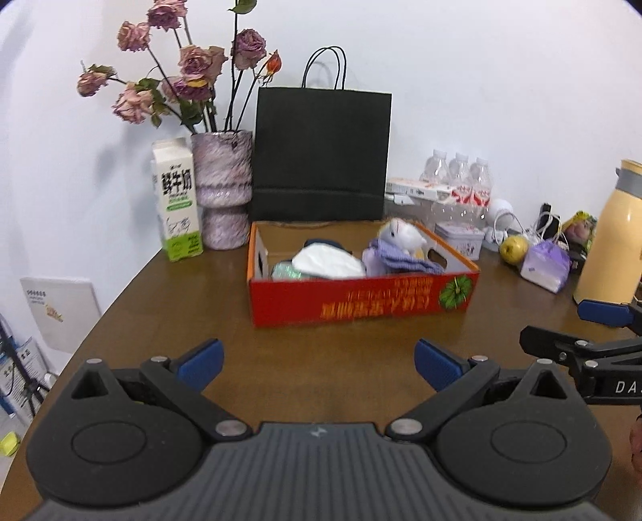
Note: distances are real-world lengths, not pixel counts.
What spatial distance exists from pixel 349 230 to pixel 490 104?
1.671 feet

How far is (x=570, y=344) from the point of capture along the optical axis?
12.1cm

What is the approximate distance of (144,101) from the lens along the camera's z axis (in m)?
0.37

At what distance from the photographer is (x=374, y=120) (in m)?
0.50

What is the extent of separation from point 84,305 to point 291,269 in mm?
826

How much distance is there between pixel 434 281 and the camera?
0.39 metres

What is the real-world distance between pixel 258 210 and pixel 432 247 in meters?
0.34

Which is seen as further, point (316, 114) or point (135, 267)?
point (135, 267)

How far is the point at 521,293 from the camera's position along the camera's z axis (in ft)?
1.58

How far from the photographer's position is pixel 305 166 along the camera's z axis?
0.54 m

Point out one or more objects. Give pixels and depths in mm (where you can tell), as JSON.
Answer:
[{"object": "white mask", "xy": [327, 261], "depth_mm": 424}, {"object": "red cardboard box", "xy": [362, 305], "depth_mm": 383}, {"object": "black paper bag", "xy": [322, 155], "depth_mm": 535}, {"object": "brown table", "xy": [168, 305], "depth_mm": 409}, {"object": "yellow flask", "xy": [613, 235]}, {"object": "milk carton", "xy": [175, 201], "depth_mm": 503}]

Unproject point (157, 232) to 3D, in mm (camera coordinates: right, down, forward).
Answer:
(-418, -89, 687)

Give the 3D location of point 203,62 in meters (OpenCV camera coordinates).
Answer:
(-0.179, -0.313, 0.355)

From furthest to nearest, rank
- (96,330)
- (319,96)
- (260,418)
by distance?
(319,96), (96,330), (260,418)

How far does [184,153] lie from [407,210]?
45.6cm

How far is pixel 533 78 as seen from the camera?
544 millimetres

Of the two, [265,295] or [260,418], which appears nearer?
[260,418]

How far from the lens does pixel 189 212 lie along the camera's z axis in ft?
1.74
